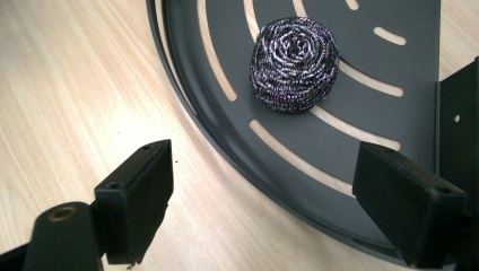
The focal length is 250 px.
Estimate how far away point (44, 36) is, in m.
0.226
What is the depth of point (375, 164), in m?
0.084
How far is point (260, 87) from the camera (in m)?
0.162
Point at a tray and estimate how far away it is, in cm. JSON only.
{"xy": [373, 72], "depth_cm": 18.3}
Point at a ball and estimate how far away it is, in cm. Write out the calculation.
Location: (294, 63)
Edge pixels: (294, 17), (294, 112)
Apparent size = 112 - 17 = 95 px
Real size ≈ 6.1 cm
Distance from the camera = focal length × real size / apparent size = 250 × 6.1 / 95 = 16.1 cm
